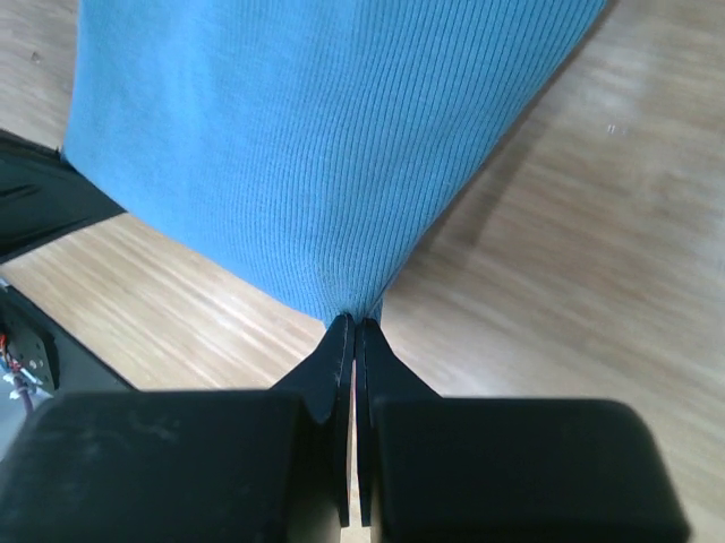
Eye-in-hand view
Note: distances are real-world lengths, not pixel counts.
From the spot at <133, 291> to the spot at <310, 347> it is 14 centimetres.
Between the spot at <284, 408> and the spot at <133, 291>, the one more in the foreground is the spot at <284, 408>.
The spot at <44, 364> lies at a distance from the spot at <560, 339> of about 42 centimetres.
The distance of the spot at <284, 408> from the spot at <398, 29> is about 11 centimetres.
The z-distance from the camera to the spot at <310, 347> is 20 centimetres.
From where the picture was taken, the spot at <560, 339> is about 14 centimetres away.
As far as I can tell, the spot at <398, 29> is 12 centimetres from the camera.
